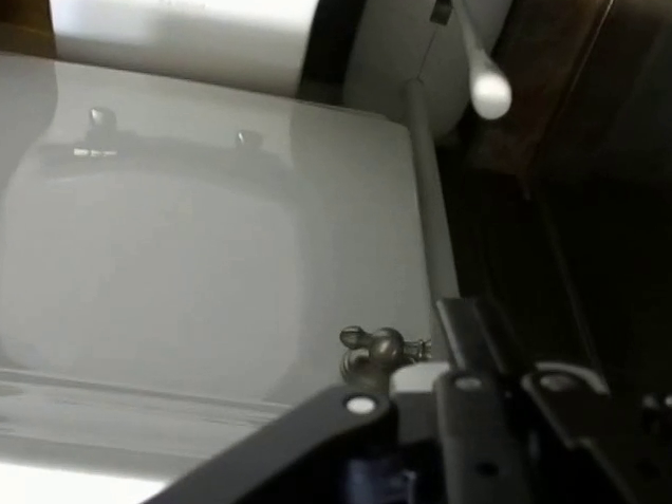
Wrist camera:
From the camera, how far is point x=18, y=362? It's 38.6 cm away.
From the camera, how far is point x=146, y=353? It's 40.5 cm away.
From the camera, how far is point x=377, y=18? It's 87.7 cm away.
